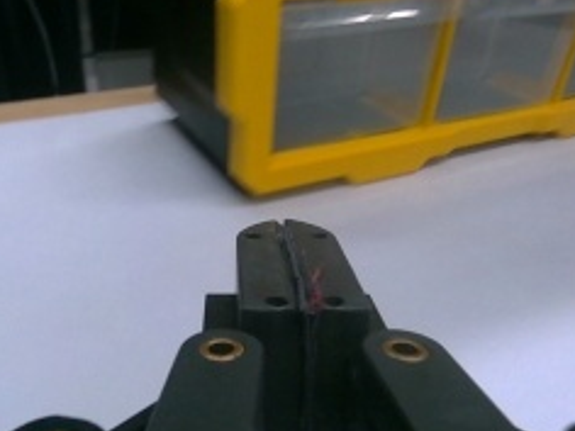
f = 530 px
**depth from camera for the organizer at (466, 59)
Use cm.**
35.0 cm

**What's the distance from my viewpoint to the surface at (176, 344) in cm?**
20.8 cm

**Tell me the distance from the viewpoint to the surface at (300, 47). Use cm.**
28.5 cm

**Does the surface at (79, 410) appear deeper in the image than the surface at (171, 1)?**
no

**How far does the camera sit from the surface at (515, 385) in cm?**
20.7 cm

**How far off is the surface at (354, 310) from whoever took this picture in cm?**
8.5 cm

